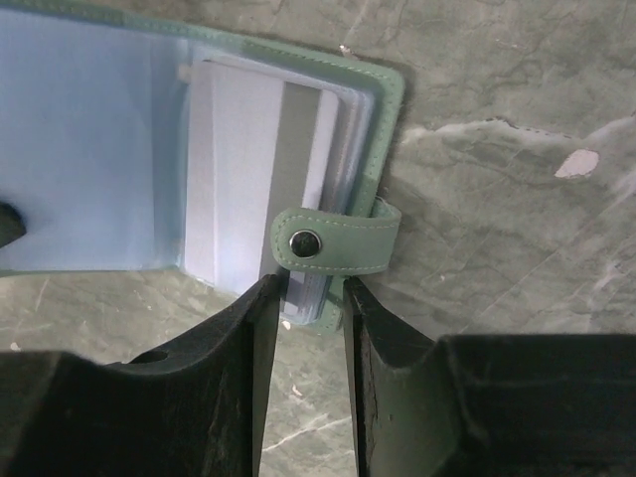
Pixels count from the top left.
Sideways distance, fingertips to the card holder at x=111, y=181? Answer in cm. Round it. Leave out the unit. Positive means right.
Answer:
-7
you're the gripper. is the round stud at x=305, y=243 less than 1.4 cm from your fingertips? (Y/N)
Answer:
N
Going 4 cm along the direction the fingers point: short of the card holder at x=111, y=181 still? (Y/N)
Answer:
N
